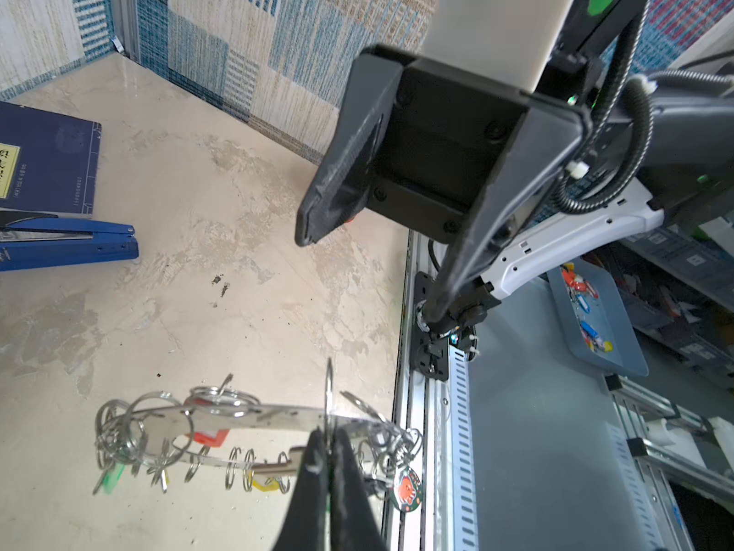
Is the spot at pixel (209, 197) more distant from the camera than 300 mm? Yes
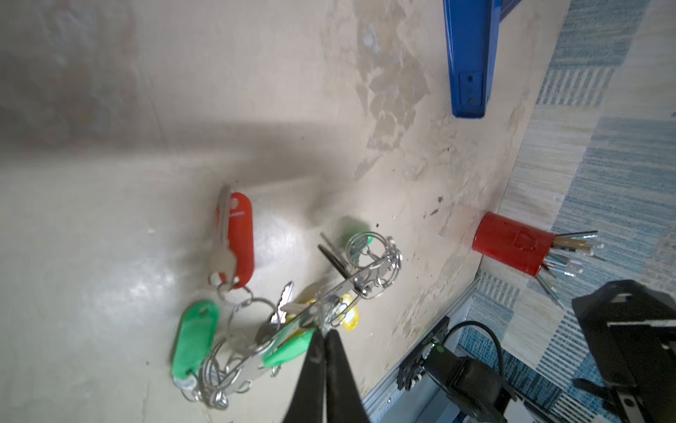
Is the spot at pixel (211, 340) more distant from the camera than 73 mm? Yes
